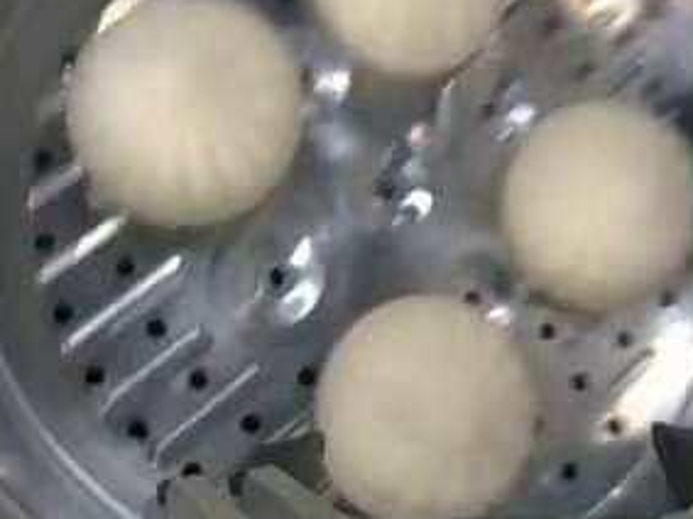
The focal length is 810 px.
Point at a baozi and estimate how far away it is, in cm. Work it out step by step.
Position in the image: (184, 104)
Edge pixels: (67, 107), (302, 107)
Size in the image = 302 - 67 = 235 px
Real size ≈ 7.3 cm
Distance from the camera = focal length · real size / size in the image = 810 · 7.3 / 235 = 25.2 cm
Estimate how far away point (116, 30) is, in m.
0.25
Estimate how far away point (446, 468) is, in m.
0.24
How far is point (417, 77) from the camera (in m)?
0.29
